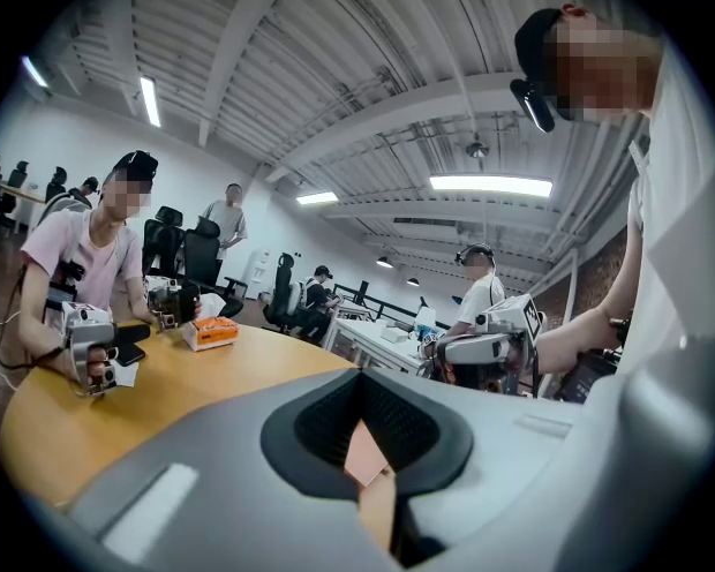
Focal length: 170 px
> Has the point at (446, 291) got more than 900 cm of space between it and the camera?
Nope.
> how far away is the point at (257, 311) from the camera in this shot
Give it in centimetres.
Roughly 323 cm.
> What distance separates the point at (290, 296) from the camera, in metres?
Roughly 2.00 m.
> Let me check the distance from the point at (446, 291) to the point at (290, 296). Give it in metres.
Roughly 4.89 m.
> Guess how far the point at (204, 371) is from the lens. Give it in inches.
Roughly 13 in.
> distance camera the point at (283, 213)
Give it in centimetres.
Roughly 424 cm.
